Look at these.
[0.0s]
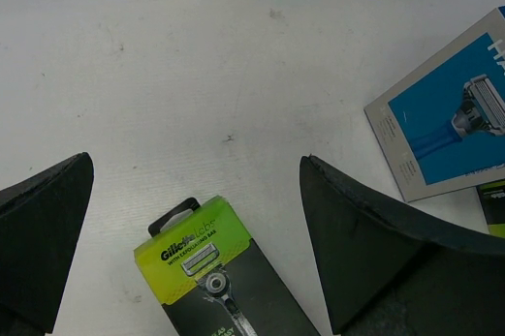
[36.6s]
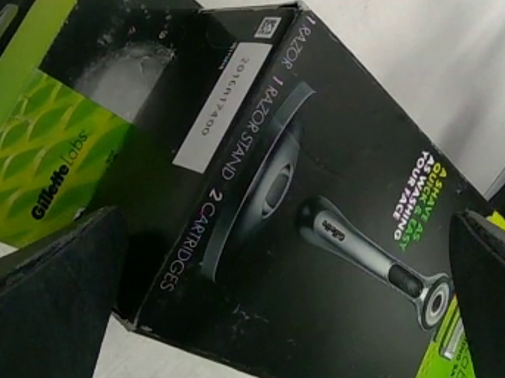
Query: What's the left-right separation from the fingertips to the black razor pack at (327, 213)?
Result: right: 1.0 cm
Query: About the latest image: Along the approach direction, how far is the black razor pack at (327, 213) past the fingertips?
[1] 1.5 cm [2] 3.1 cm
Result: [1]
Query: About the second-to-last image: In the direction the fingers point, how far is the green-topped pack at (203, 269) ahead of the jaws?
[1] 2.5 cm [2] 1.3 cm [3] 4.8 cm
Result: [1]
